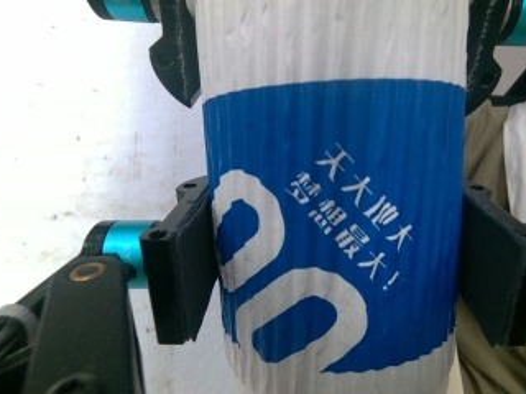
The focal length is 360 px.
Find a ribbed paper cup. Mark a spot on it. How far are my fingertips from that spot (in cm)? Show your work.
Where the fingertips would meet: at (328, 220), depth: about 11.4 cm
Ribbed paper cup: at (332, 76), depth: about 5.8 cm
Ahead = object depth - fingertip depth = 5.8 - 11.4 = -5.6 cm
Right of the fingertips: about -0.4 cm
Down from the fingertips: about -2.7 cm
Straight-line distance = sqrt(ahead^2 + right^2 + down^2) = sqrt((-5.6)^2 + (-0.4)^2 + (-2.7)^2) = 6.2 cm
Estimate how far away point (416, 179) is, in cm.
6.7
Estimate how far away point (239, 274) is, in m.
0.076
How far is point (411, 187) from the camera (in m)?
0.066
